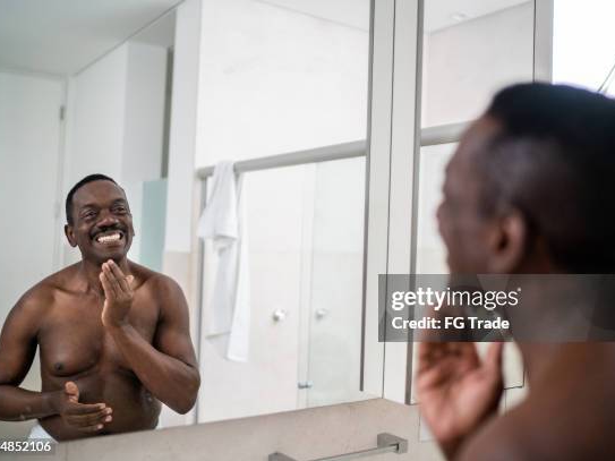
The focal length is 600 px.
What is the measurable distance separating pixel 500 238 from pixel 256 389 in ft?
2.43

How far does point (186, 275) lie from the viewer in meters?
0.79

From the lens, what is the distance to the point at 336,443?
1015mm

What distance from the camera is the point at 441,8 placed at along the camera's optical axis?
29.0 inches

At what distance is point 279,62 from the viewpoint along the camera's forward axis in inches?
34.0

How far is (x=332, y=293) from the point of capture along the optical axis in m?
0.93

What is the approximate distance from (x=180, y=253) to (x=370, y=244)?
26 cm

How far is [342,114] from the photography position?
90 centimetres

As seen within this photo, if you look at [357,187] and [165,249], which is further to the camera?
[357,187]

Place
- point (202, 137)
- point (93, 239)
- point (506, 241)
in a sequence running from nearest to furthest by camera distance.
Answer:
point (506, 241), point (93, 239), point (202, 137)

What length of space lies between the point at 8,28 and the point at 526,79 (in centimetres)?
62

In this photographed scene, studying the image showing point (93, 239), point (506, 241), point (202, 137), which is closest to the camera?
point (506, 241)

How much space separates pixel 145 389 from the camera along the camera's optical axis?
0.75 m

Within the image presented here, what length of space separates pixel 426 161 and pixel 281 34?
12.1 inches

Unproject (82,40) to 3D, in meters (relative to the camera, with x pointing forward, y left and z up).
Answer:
(0.71, 0.26, 0.22)

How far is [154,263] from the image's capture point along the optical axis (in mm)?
745

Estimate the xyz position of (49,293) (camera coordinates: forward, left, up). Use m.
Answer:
(0.68, 0.29, -0.07)

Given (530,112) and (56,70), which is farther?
(56,70)

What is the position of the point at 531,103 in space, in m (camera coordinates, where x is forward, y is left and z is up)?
(0.21, -0.08, 0.04)

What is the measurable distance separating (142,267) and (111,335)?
9 cm

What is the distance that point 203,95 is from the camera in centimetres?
79

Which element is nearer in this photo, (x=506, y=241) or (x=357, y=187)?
(x=506, y=241)

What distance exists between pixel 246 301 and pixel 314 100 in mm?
313
